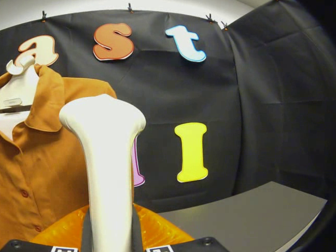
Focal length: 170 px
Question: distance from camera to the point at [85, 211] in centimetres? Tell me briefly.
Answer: Looks like 10.5 cm.

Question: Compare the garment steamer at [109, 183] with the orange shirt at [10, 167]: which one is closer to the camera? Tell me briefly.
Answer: The garment steamer, I think.

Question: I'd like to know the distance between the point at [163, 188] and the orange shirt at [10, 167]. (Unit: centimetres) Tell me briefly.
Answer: Looks like 66.9 cm.

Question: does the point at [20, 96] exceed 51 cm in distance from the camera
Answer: nope

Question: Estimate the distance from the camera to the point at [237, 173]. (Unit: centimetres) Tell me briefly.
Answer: Somewhere near 92.1 cm.

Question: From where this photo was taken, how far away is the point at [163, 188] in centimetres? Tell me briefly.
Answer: 75.7 cm.

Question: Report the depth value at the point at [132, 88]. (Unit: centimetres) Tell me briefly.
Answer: Roughly 71.8 cm.

